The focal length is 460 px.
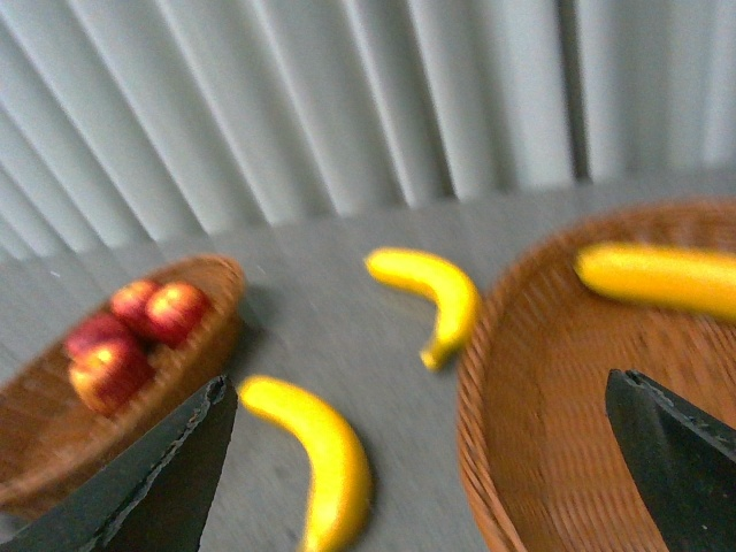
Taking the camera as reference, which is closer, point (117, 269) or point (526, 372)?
point (526, 372)

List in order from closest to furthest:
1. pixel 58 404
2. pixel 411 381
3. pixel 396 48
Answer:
1. pixel 411 381
2. pixel 58 404
3. pixel 396 48

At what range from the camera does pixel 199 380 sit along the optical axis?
0.414m

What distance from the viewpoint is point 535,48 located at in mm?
509

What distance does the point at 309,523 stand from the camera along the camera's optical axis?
0.849ft

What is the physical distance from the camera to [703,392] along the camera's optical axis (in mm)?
271

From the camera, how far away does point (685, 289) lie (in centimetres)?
30.4

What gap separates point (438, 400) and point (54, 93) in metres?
0.756

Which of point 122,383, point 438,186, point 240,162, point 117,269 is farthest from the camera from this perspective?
point 117,269

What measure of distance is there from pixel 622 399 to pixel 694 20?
0.549 meters

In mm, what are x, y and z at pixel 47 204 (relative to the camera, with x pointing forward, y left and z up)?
(869, 615, 148)

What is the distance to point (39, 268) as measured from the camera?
0.992m

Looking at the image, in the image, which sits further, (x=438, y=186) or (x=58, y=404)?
(x=438, y=186)

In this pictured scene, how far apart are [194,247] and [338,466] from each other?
0.590 m

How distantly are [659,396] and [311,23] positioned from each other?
62.8cm

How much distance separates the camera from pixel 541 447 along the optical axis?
0.274 m

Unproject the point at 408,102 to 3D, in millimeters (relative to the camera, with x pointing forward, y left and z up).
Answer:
(612, -54, 239)

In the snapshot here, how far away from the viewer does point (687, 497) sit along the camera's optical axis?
0.257 feet

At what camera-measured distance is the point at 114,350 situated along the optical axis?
0.426 meters

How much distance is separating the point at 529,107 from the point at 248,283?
418mm

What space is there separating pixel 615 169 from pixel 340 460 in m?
0.501

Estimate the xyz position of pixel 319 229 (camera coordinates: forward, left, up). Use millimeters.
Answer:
(662, 71, 75)

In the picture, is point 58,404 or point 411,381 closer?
point 411,381
